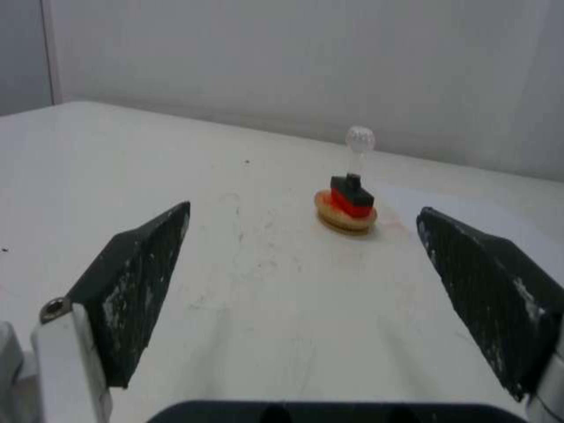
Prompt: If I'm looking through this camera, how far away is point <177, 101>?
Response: Roughly 582 millimetres from the viewpoint.

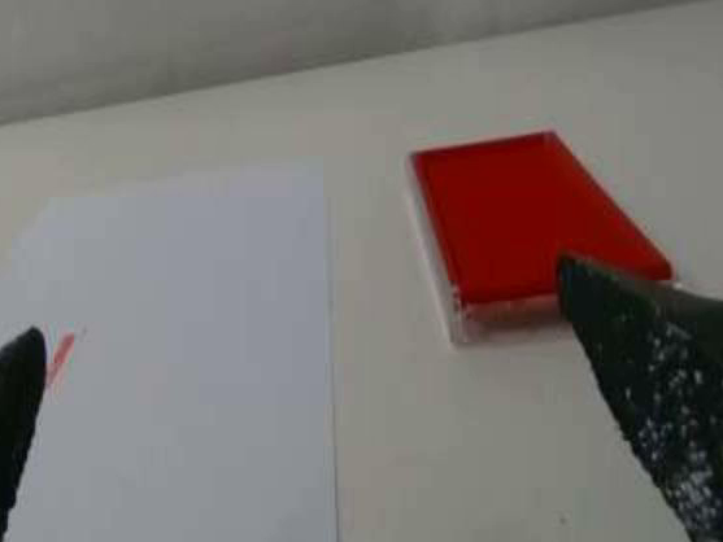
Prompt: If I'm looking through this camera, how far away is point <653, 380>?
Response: Roughly 103 millimetres from the viewpoint.

